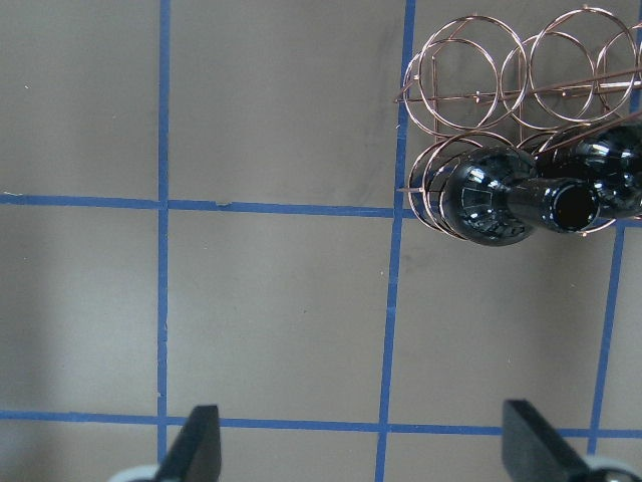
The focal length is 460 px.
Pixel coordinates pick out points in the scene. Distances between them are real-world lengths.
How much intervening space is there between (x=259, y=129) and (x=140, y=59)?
0.13m

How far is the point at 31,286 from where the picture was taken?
48.8 cm

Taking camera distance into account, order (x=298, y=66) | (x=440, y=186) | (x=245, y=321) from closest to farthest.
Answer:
(x=440, y=186) < (x=298, y=66) < (x=245, y=321)

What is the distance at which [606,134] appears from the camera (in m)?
0.32

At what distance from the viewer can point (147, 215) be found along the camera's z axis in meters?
0.48

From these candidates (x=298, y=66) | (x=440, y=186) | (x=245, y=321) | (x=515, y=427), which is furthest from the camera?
(x=245, y=321)

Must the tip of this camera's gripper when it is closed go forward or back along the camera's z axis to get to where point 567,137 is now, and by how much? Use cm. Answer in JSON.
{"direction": "forward", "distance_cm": 21.3}

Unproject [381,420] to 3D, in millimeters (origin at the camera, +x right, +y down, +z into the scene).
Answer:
(61, 201, 512)

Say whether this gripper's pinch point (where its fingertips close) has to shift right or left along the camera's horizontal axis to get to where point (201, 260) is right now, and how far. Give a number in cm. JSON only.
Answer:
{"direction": "left", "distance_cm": 14.3}

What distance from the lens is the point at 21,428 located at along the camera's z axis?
508 millimetres

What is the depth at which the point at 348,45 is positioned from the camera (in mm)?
461

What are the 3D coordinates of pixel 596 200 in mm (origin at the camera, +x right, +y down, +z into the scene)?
(135, -19, 232)

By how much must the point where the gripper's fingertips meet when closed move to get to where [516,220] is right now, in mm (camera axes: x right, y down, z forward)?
(115, -72, 148)

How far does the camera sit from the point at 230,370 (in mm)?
503

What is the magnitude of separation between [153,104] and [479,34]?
13.14 inches

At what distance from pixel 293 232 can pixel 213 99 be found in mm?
156

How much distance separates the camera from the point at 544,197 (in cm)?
24.3

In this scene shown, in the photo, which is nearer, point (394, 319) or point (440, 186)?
point (440, 186)

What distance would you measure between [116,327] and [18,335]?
107mm

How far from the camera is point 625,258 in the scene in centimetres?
49.1

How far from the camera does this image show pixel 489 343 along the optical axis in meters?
0.50

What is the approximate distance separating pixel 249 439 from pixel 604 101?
0.52 m

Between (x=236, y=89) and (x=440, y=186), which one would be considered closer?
(x=440, y=186)

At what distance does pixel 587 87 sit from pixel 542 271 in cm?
19.2

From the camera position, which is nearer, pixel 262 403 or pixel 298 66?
pixel 298 66

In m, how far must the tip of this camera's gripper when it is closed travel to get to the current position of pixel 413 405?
0.38

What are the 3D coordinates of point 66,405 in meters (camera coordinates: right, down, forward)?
(-0.285, 0.183, 0.506)
